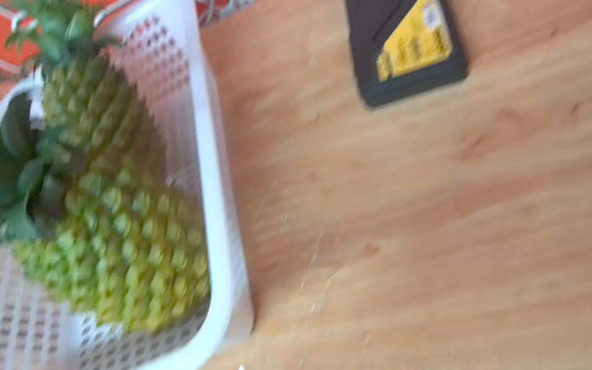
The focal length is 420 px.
**Question:** What's the camera depth reading for the point at (x=277, y=218) in cm? Leave out the unit.
**Answer:** 37

**Question:** How far apart, point to point, are the point at (x=109, y=369) and the point at (x=56, y=235) in cm? Leave out the unit.
**Answer:** 18

**Question:** Let me know the depth of the point at (x=56, y=235). Report lengths in cm. Leave out the unit.
**Answer:** 24

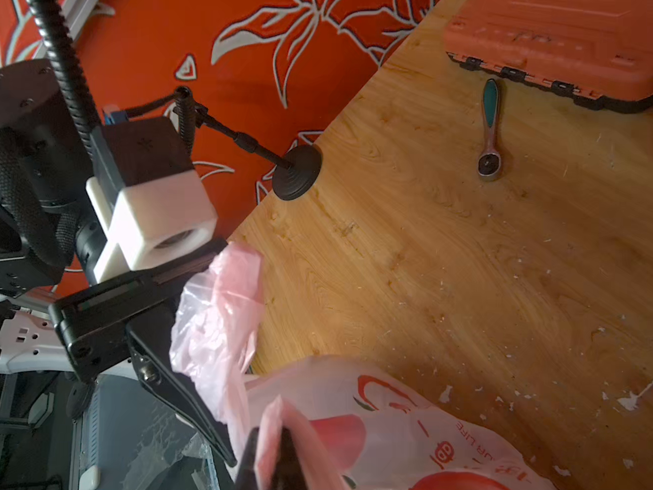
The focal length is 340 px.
**Question:** What's the camera depth reading for the point at (x=155, y=138) in cm? Leave out the unit.
**Answer:** 12

**Question:** How far apart, point to point, are the point at (x=131, y=462) and the point at (x=434, y=47) in cm? Leave out the unit.
**Answer:** 92

**Question:** Let me know the depth of the point at (x=643, y=389). Report lengths in cm. Leave out the unit.
**Answer:** 32

